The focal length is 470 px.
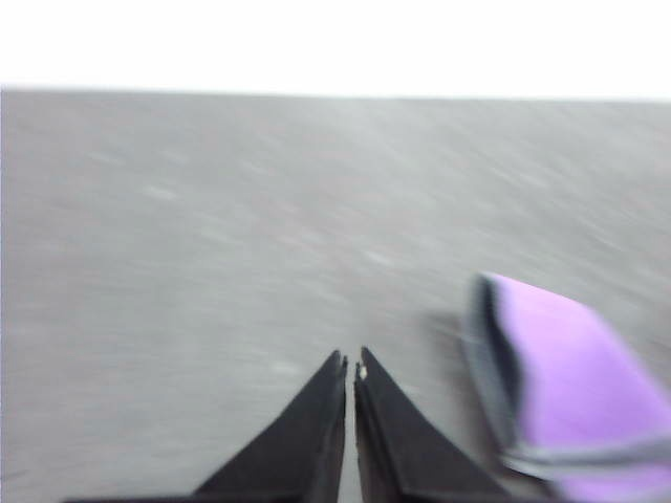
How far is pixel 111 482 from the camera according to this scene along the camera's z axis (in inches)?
9.41

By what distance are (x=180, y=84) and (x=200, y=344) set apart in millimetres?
467

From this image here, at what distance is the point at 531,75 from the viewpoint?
804mm

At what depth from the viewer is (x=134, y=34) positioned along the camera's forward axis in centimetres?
60.3

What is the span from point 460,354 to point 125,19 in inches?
22.19

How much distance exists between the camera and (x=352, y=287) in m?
0.383

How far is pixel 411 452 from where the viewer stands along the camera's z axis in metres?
0.079

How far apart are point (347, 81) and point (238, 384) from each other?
549 millimetres

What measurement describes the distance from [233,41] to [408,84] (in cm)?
27.3

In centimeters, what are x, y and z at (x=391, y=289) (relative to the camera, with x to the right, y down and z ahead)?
(3.5, 3.2, 38.6)

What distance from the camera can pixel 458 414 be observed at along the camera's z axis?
298 millimetres

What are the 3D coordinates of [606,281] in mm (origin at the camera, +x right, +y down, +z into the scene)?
(232, 28, 432)

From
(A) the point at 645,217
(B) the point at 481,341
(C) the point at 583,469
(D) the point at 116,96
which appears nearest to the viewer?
(C) the point at 583,469

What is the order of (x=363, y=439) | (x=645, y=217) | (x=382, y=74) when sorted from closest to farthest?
(x=363, y=439), (x=645, y=217), (x=382, y=74)

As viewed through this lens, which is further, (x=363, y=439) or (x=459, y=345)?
(x=459, y=345)

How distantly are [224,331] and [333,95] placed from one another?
1.624ft

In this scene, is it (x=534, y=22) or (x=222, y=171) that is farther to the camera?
(x=534, y=22)

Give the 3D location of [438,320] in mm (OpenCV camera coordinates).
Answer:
(69, 53, 365)

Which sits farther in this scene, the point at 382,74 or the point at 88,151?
the point at 382,74

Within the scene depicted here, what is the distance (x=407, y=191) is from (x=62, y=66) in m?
0.463

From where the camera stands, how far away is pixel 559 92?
840 millimetres

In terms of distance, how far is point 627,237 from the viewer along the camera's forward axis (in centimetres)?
50.1

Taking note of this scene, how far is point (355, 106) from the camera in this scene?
703mm
